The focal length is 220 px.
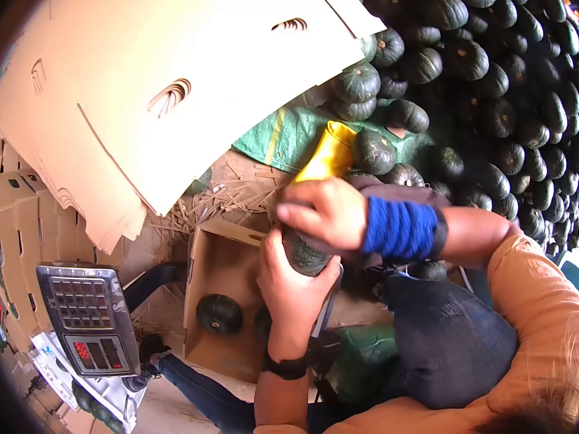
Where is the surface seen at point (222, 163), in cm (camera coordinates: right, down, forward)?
(-16.1, -12.6, 50.3)

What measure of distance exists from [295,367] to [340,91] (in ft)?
1.50

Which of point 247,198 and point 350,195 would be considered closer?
point 350,195

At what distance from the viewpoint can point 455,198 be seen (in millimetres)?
448

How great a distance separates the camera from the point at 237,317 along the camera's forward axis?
1.354 feet

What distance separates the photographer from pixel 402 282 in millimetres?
337

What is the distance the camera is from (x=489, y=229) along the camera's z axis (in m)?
0.19

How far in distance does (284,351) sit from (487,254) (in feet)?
0.93

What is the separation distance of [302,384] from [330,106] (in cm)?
51.5

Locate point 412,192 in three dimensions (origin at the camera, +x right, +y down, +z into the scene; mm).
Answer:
(256, -52, 414)

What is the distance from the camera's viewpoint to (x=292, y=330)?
9.17 inches

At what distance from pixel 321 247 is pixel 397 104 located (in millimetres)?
364

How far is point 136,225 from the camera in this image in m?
0.22

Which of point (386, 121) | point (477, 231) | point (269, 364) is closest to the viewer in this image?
point (477, 231)

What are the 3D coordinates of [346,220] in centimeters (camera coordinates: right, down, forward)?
(5.6, 0.4, 21.5)

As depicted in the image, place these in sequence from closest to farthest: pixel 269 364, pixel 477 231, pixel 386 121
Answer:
pixel 477 231
pixel 269 364
pixel 386 121

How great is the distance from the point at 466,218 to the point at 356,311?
43.2 cm

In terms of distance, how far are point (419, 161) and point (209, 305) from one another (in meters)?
0.58

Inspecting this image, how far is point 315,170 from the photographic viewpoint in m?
0.46

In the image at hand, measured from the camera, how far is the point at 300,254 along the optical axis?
0.24 metres

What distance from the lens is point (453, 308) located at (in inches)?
6.39

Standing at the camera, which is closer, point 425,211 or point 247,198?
point 425,211

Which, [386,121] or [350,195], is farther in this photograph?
[386,121]
